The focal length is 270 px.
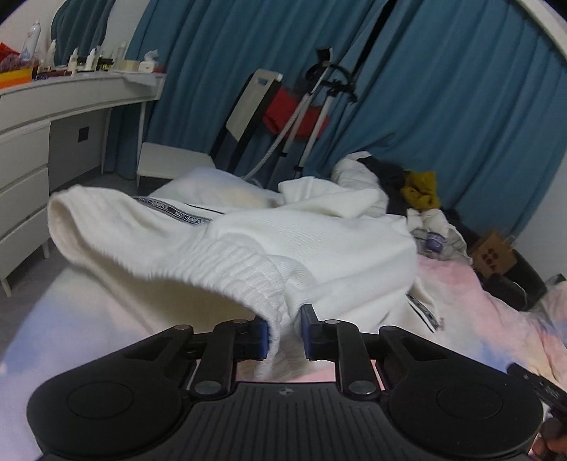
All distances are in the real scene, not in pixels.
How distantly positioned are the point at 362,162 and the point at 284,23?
3.135 feet

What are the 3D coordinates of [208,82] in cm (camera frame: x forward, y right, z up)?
(132.4, -45.8, 98.8)

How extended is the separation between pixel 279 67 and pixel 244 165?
0.64 metres

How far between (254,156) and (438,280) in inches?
48.99

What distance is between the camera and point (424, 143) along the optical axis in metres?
1.42

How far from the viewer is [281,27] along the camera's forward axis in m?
1.14

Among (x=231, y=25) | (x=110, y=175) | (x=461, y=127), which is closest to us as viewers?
(x=231, y=25)

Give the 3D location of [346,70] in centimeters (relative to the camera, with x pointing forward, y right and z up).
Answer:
(101.6, 28.5, 82.2)

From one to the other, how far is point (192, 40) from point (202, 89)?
346mm

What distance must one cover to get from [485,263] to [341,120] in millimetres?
1393

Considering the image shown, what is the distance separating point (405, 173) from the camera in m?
1.33

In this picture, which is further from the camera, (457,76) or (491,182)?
(491,182)

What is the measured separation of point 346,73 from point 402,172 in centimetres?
61.9

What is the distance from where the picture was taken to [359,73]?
126.0 centimetres

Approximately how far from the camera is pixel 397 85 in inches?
49.57

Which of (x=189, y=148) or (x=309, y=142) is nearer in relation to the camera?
(x=309, y=142)

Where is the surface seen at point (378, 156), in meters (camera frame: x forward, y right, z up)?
(1.507, 0.581, 0.562)

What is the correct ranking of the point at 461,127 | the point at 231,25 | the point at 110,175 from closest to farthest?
1. the point at 231,25
2. the point at 461,127
3. the point at 110,175

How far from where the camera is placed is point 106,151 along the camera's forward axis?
4.876 feet

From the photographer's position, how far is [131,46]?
1.09 meters

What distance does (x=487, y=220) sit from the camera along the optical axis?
1604mm

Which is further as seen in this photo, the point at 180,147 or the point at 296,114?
the point at 180,147

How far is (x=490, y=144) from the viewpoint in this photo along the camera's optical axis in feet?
4.36
